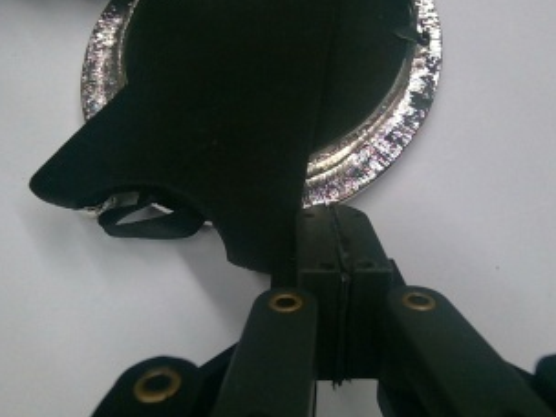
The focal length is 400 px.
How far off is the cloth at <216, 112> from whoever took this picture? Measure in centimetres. 13.0
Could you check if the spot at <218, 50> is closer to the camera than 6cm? No.
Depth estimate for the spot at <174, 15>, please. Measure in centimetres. 15.0
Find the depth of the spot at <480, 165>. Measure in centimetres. 13.7
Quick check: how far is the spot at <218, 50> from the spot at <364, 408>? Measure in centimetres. 12.3
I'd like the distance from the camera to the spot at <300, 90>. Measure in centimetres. 12.9
